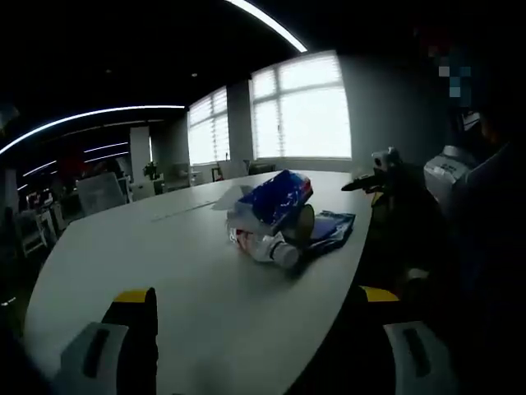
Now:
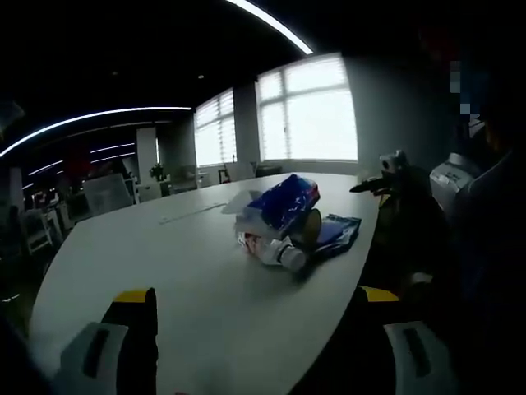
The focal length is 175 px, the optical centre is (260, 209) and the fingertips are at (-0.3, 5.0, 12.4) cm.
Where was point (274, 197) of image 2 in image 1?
[266, 192]
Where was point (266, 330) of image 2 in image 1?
[260, 328]
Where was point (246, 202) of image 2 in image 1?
[237, 197]
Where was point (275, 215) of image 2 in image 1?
[267, 210]
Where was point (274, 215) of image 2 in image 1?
[266, 211]
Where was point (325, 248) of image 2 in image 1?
[318, 244]
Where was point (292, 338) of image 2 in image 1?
[287, 337]
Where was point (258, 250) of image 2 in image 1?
[250, 247]
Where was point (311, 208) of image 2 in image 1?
[304, 203]
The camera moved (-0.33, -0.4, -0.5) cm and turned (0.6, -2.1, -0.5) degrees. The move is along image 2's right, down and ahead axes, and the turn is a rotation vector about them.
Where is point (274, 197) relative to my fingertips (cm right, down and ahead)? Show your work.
Same point in image 1: (266, 192)
Lens distortion: small
With the camera's turn undone = (266, 192) rotated by (-0.6, 2.1, 0.5) degrees = (273, 194)
Parallax in y = 194 - 197 = -3 px, too small to triangulate
Estimated depth ~ 27.8 cm
Right of the camera = (x - centre x) * depth / focal length = (274 - 260) * 27.8 / 175 = 2.2 cm
Down from the camera = (y - centre y) * depth / focal length = (197 - 209) * 27.8 / 175 = -1.9 cm
Offset = (right, down, depth) - fingertips = (2.2, -1.9, 27.8) - (-0.3, 5.0, 12.4) = (2.5, -6.9, 15.4) cm
Is that point where the fingertips would close? no
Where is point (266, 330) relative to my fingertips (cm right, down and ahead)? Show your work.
Same point in image 1: (260, 328)
Lens distortion: too large to triangulate
Estimated depth ~ 16.1 cm
Right of the camera ~ 0.7 cm
Down from the camera ~ 13.5 cm
Offset = (right, down, depth) - fingertips = (0.7, 13.5, 16.1) - (-0.3, 5.0, 12.4) = (1.0, 8.5, 3.7) cm
Is that point where the fingertips would close? no
